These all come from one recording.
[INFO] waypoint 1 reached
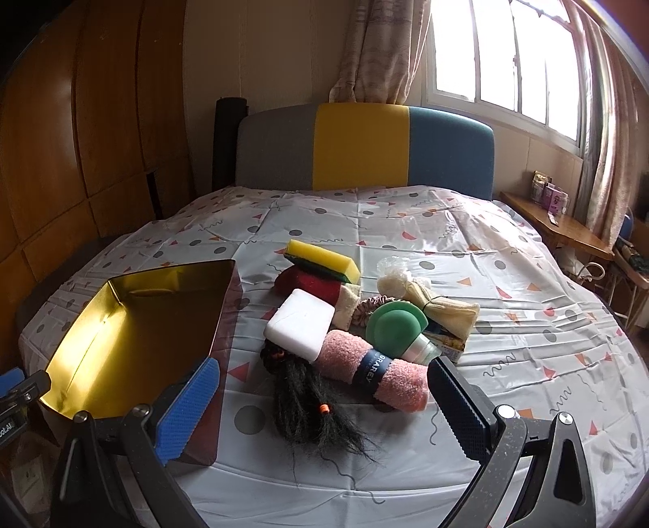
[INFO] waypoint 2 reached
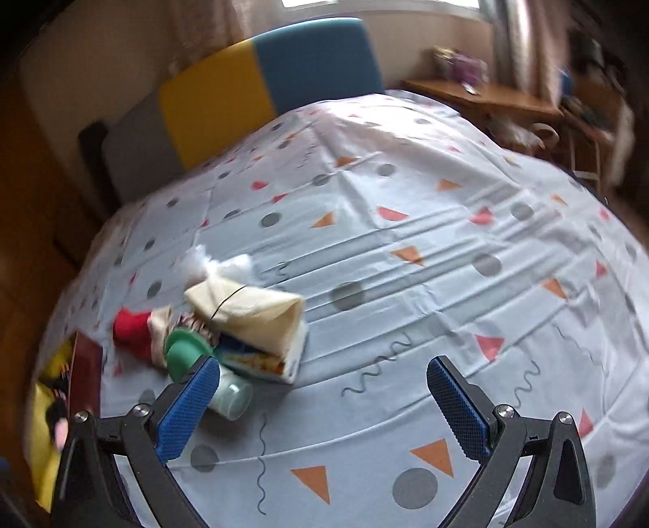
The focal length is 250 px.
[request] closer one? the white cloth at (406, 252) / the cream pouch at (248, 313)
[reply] cream pouch
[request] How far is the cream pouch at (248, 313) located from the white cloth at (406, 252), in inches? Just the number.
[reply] 6.2
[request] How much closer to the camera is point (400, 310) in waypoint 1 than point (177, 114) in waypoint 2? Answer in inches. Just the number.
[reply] 13.0
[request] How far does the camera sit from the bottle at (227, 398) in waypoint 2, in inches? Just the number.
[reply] 6.2
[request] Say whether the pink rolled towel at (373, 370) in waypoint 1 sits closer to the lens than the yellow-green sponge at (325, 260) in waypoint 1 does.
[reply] yep
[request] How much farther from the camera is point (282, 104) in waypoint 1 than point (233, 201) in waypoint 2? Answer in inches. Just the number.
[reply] 24.6
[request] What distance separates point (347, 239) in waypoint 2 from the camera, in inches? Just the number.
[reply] 10.4
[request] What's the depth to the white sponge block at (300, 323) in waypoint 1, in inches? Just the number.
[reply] 9.8
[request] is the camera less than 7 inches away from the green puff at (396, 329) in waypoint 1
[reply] nope
